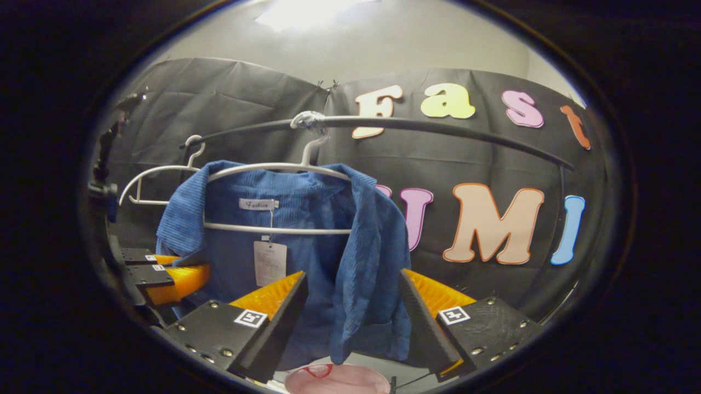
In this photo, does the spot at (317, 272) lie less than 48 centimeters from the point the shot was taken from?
yes

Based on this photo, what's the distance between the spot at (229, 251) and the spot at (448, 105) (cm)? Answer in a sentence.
The Euclidean distance from the spot at (229, 251) to the spot at (448, 105) measures 85.8 centimeters.

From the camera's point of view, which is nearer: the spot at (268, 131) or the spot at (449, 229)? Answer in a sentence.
Of the spot at (268, 131) and the spot at (449, 229), the shallower in depth is the spot at (268, 131).

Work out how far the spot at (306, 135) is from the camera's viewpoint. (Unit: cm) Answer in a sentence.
The spot at (306, 135) appears at a camera distance of 87.8 centimeters.

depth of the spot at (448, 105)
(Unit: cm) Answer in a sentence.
The distance between the camera and the spot at (448, 105) comes out to 53.8 centimeters.

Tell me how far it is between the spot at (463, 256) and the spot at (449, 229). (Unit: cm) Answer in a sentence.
The estimated distance from the spot at (449, 229) to the spot at (463, 256) is 12.6 centimeters.

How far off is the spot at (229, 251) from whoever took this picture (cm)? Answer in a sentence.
The range from the camera to the spot at (229, 251) is 18.6 centimeters.

